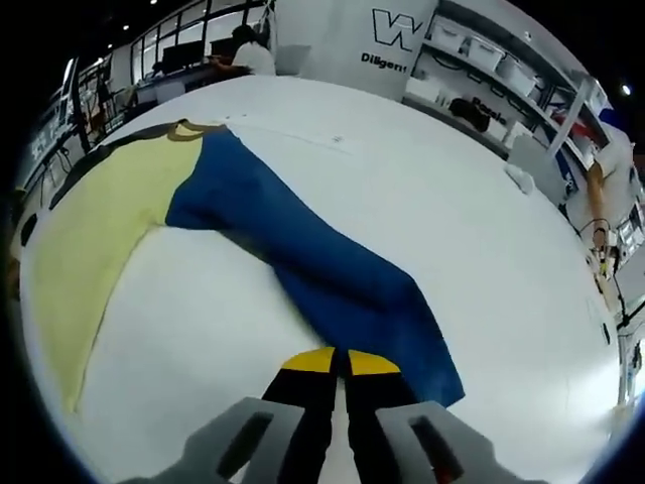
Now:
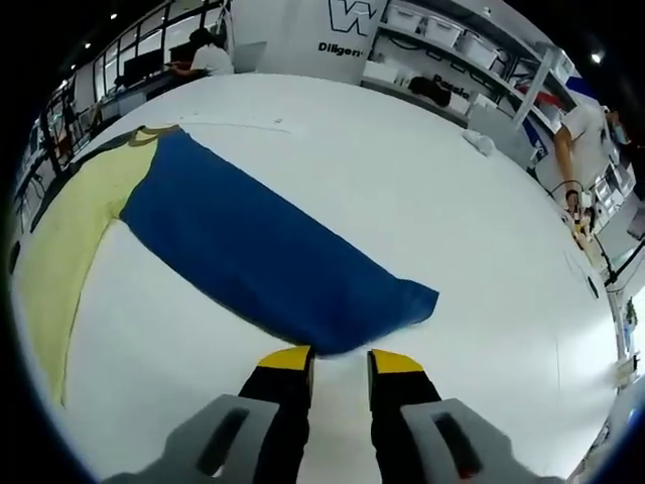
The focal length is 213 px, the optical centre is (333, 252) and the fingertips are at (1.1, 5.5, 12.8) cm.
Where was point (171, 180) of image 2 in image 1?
[218, 186]
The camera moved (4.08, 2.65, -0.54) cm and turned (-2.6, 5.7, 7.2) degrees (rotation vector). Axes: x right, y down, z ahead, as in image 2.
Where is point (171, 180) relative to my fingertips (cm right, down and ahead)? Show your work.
Same point in image 1: (218, 186)
Lens distortion: too large to triangulate
Depth ≈ 17.4 cm
Right of the camera ≈ -17.8 cm
Down from the camera ≈ -7.9 cm
From the fingertips = (right, down, depth) - fingertips = (-17.8, -7.9, 17.4) - (1.1, 5.5, 12.8) = (-18.9, -13.4, 4.6) cm
Between the fingers? no
